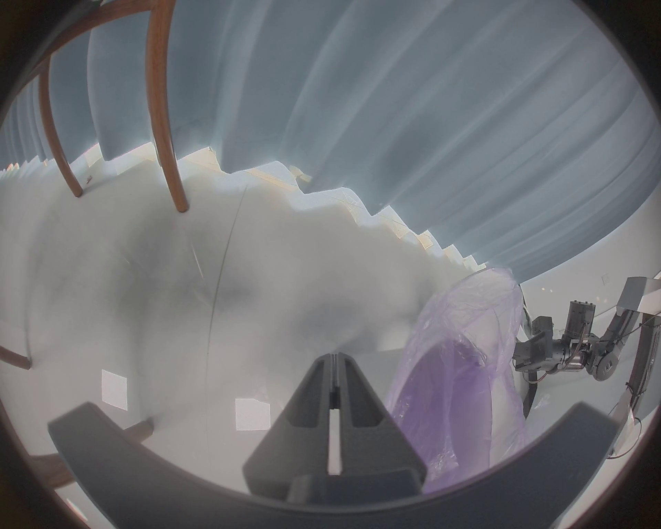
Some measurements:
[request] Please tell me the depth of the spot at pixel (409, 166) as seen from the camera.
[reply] Its depth is about 39.2 cm.
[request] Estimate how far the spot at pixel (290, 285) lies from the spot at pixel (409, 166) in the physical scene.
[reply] I'd say 40.6 cm.
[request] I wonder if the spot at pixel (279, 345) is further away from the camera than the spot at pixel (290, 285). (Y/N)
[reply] N.
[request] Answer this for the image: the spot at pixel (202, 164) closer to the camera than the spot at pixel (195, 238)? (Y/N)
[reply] N.
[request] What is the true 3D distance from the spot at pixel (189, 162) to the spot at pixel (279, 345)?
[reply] The distance is about 51.7 cm.
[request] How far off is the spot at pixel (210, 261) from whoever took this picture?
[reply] Roughly 30.9 cm from the viewpoint.
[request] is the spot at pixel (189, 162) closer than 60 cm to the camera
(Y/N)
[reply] Y.
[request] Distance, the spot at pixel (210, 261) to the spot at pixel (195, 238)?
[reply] approx 6.5 cm
